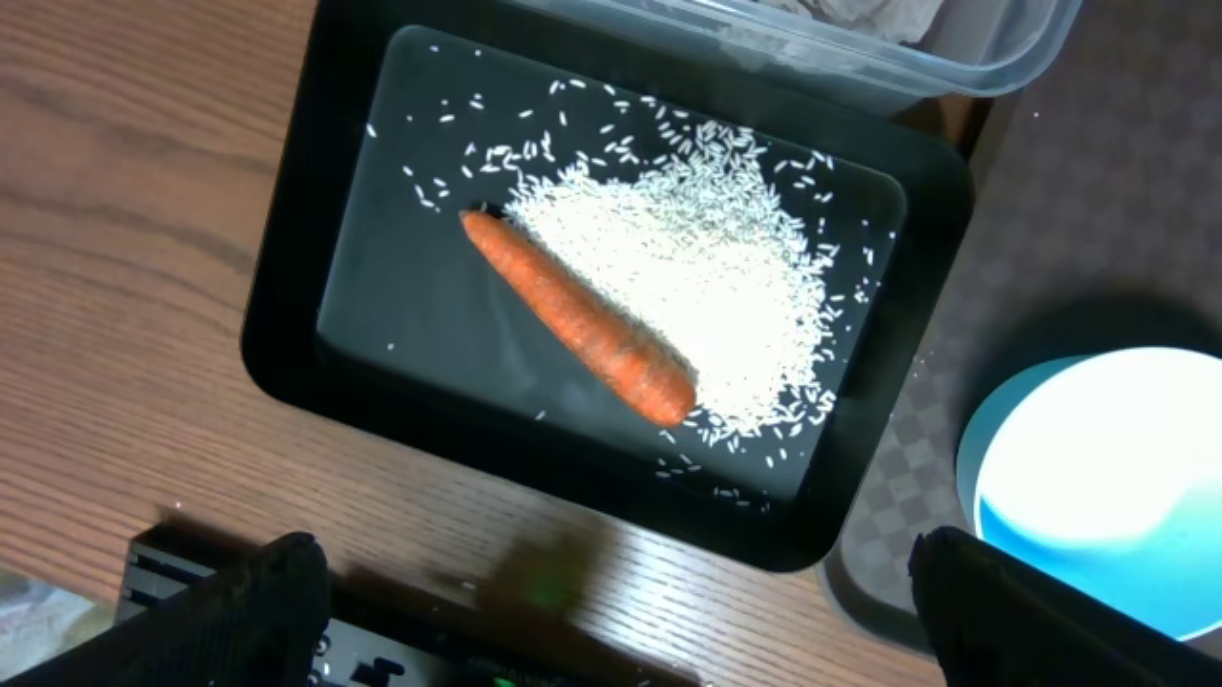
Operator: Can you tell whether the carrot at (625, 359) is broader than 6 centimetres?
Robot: no
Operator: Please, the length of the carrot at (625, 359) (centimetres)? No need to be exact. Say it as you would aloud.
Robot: thirteen centimetres
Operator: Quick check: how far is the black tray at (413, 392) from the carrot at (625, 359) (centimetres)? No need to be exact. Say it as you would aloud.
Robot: eleven centimetres
